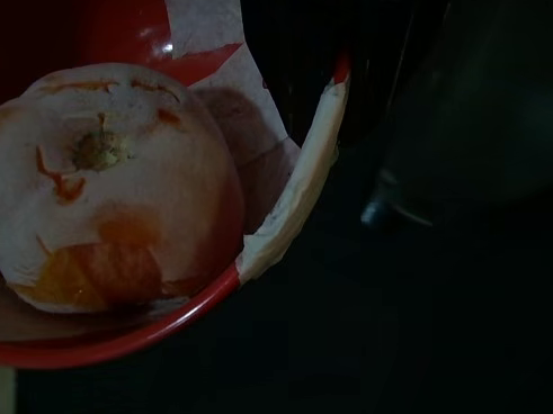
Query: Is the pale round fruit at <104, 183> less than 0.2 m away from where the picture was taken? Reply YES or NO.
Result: YES
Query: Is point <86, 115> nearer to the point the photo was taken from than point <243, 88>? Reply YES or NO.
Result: YES
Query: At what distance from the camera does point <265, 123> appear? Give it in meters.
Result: 0.125
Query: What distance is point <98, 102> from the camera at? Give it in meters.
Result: 0.110
